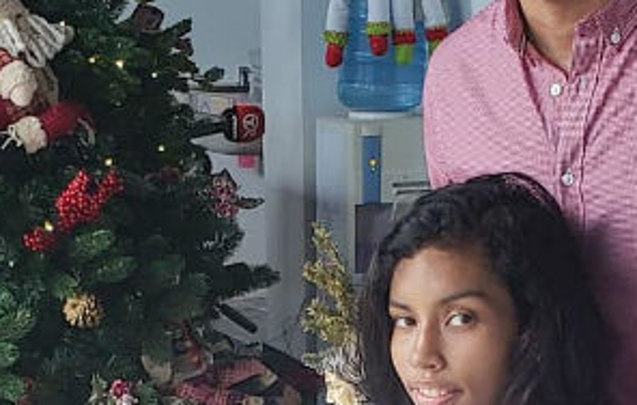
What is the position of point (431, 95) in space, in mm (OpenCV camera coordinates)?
(119, -113, 1529)

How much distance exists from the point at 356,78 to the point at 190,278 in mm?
1566

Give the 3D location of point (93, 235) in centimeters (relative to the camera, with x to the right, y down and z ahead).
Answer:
(-39, 6, 253)

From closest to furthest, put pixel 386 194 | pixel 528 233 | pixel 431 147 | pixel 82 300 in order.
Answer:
pixel 528 233, pixel 431 147, pixel 82 300, pixel 386 194

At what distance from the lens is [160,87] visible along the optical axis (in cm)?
287

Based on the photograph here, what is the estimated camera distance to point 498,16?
1.43 metres

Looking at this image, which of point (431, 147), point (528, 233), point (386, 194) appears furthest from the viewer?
point (386, 194)

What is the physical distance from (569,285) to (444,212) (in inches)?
5.0

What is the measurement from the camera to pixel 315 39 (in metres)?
4.23

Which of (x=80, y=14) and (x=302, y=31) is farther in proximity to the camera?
(x=302, y=31)

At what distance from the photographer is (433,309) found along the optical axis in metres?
1.29

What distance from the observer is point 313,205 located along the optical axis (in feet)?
14.2

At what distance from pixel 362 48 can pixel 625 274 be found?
2.88 meters

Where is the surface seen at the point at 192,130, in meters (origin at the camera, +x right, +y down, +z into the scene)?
(-0.26, -0.15, 2.96)

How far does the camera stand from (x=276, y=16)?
4355 millimetres

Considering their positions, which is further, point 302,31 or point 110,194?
point 302,31

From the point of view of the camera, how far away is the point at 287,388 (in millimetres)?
3237

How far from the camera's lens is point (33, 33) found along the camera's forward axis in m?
2.54

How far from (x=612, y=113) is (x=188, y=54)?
180 cm

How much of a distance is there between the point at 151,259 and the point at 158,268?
1.7 inches

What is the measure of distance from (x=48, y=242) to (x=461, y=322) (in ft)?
4.59

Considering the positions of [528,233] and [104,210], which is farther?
[104,210]

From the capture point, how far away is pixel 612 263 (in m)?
1.31
